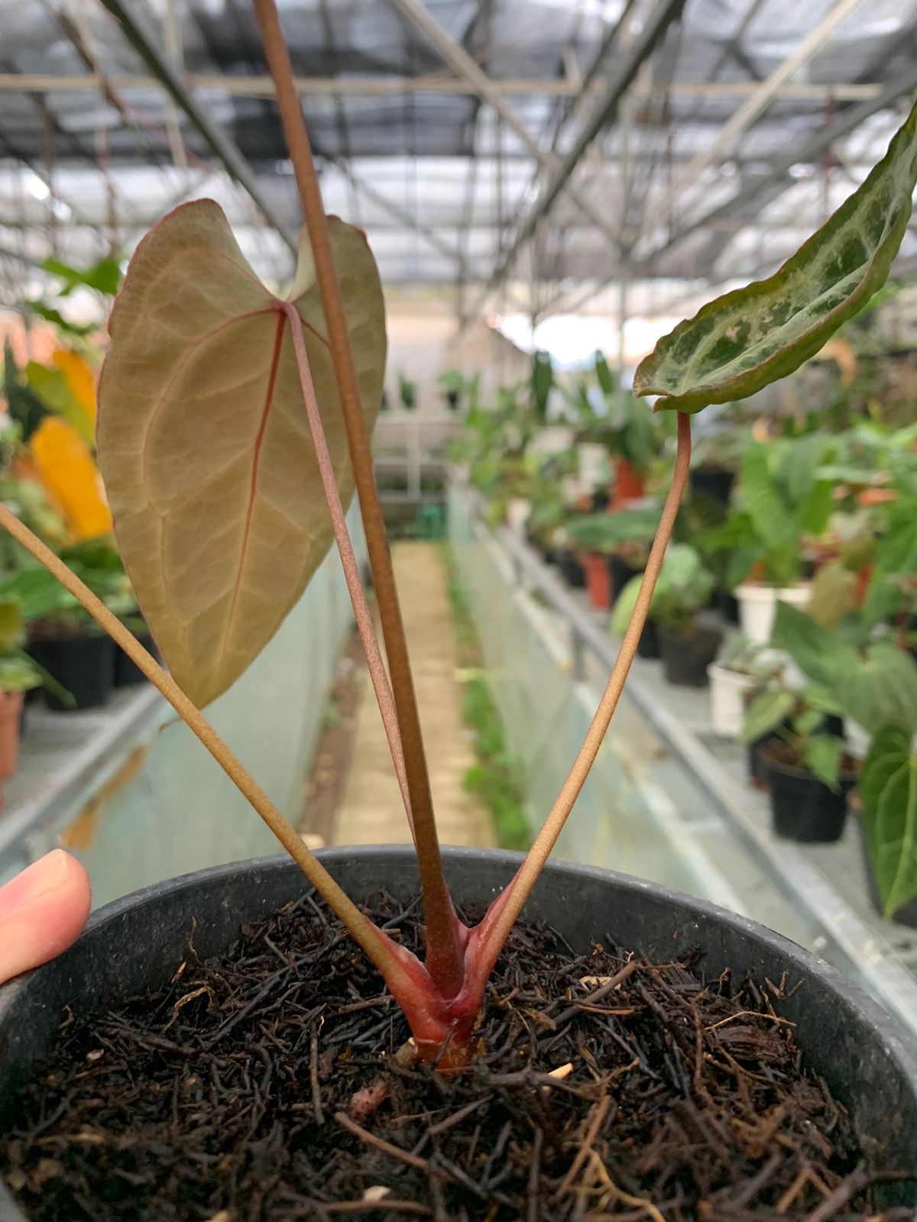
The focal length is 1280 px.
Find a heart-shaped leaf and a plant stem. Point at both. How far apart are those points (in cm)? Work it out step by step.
Heart-shaped leaf: pixel (223, 435), depth ≈ 23.9 cm
Plant stem: pixel (593, 739), depth ≈ 22.1 cm
Gap across the image ≈ 8.7 cm
Depth gap = 23.9 - 22.1 = 1.8 cm
Straight-line distance = √(gap across the image² + depth gap²) = √(8.7² + 1.8²) = 8.9 cm
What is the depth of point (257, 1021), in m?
0.222
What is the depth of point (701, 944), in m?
0.229
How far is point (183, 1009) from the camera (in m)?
0.225
